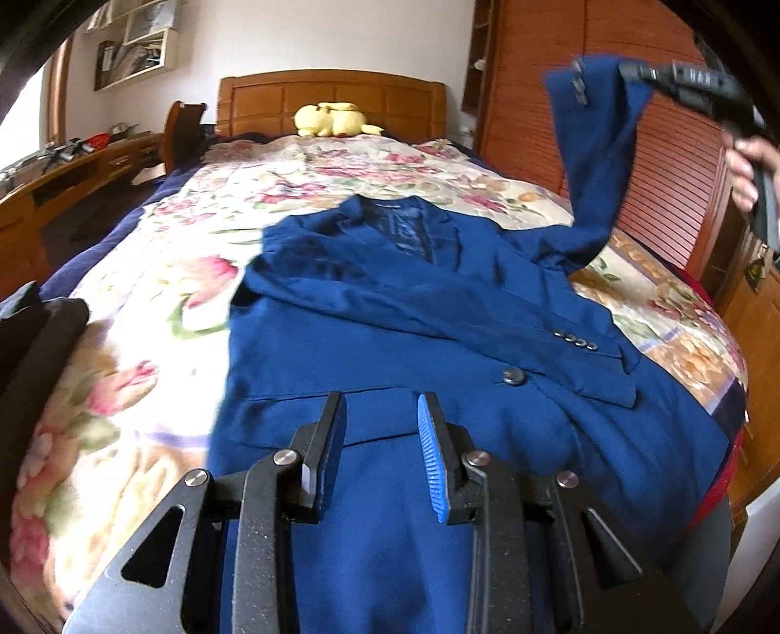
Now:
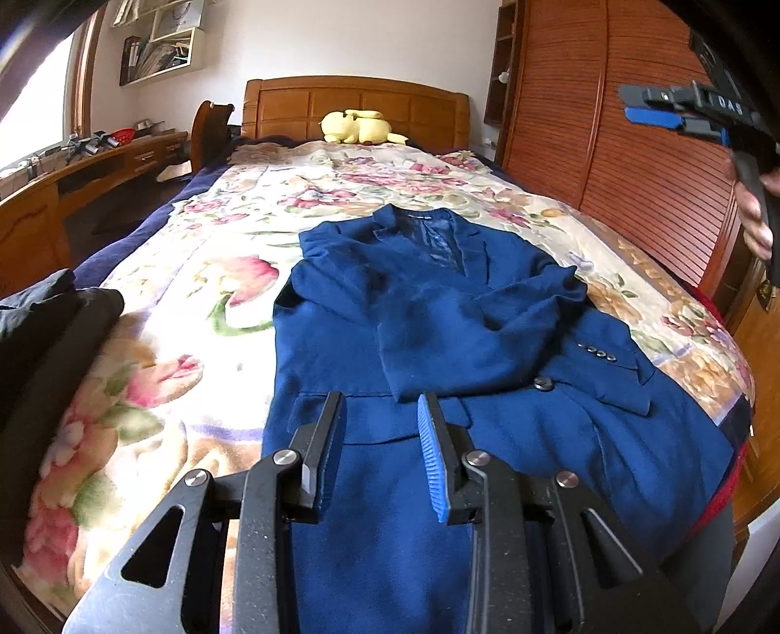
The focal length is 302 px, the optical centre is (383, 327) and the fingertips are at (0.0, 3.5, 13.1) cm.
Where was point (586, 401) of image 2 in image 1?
[563, 395]
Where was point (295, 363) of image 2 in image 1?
[243, 367]
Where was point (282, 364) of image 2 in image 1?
[232, 367]
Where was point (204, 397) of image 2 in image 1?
[158, 404]
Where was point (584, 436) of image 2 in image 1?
[560, 434]
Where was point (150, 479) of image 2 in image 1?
[106, 488]
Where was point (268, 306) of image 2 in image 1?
[224, 306]
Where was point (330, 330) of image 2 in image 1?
[282, 328]
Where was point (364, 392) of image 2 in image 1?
[313, 393]
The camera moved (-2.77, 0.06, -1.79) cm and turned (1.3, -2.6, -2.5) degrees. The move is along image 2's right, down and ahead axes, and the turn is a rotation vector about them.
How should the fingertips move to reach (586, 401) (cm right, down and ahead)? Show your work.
Match in image 1: (563, 395)
Lens distortion: too large to triangulate
Depth by eye ≈ 22.0 cm
Right of the camera ≈ 18.2 cm
Down from the camera ≈ 6.6 cm
From the fingertips = (right, down, depth) - fingertips = (18.2, 6.6, 22.0) - (0.0, 3.5, 13.1) = (18.2, 3.1, 8.9) cm
Would the fingertips close on that exact spot? no
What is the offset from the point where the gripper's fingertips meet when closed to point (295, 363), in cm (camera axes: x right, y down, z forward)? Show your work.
Match in image 1: (243, 367)
Lens distortion: too large to triangulate
Depth by eye ≈ 24.1 cm
Right of the camera ≈ -7.3 cm
Down from the camera ≈ 3.0 cm
From the fingertips = (right, down, depth) - fingertips = (-7.3, 3.0, 24.1) - (0.0, 3.5, 13.1) = (-7.3, -0.5, 11.0) cm
Would the fingertips close on that exact spot? no
